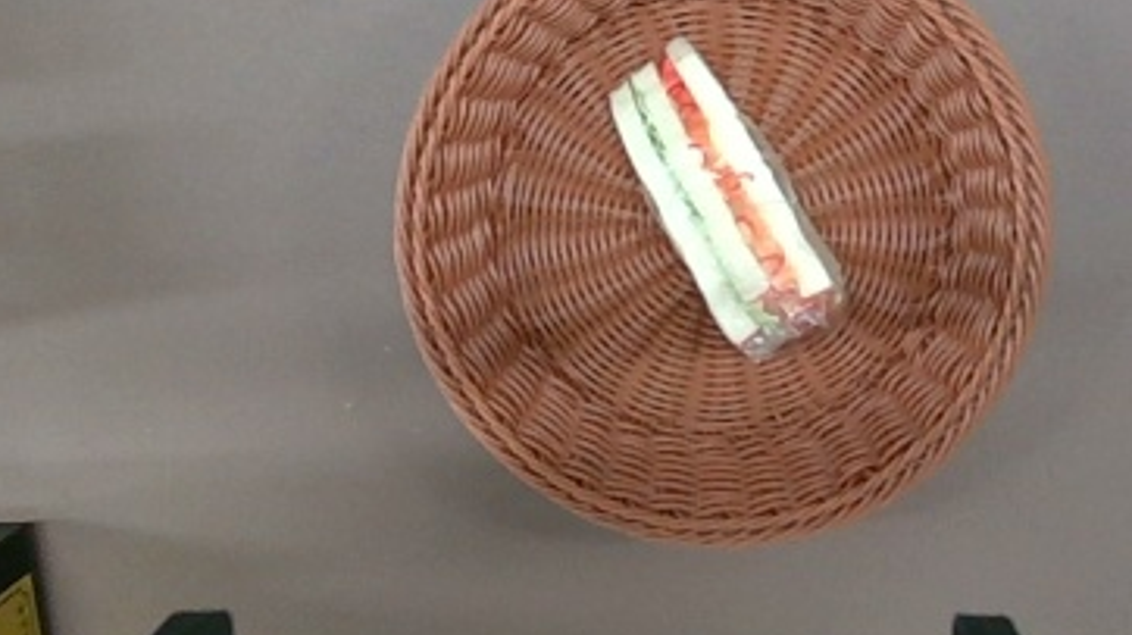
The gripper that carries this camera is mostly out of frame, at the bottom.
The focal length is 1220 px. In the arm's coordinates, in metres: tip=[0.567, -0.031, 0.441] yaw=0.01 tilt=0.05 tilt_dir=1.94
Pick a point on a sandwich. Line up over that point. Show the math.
Sandwich: at (764, 273)
Going straight down, the gripper lands at: (679, 248)
Error right in the image ≈ 0.037 m
Error up in the image ≈ 0.001 m
Image right, in the arm's axes = (cos(yaw), sin(yaw)) = (cos(0.01), sin(0.01)) = (1.000, 0.010)
Image up, in the arm's axes = (-sin(yaw), cos(yaw)) = (-0.010, 1.000)
Move = error right × image right + error up × image up = 0.037 × (1.000, 0.010) + 0.001 × (-0.010, 1.000) = (0.037, 0.001) m
New position = tip + move = (0.567, -0.031) + (0.037, 0.001) = (0.604, -0.030) m
Length of the move = √(0.037² + 0.001²) = 0.037 m
Lined up to begin with (within 0.02 m)? 0.037 ≥ 0.02, so no
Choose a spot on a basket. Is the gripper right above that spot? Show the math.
Basket: at (576, 351)
Going straight down, the gripper lands at: (679, 248)
Error right in the image ≈ -0.051 m
Error up in the image ≈ -0.050 m
Image right, in the arm's axes = (cos(yaw), sin(yaw)) = (cos(0.01), sin(0.01)) = (1.000, 0.010)
Image up, in the arm's axes = (-sin(yaw), cos(yaw)) = (-0.010, 1.000)
Move = error right × image right + error up × image up = -0.051 × (1.000, 0.010) + (-0.050) × (-0.010, 1.000) = (-0.050, -0.051) m
New position = tip + move = (0.567, -0.031) + (-0.050, -0.051) = (0.517, -0.082) m
Length of the move = √((-0.050)² + (-0.051)²) = 0.071 m
Lined up (within 0.02 m)? 0.071 ≥ 0.02, so no
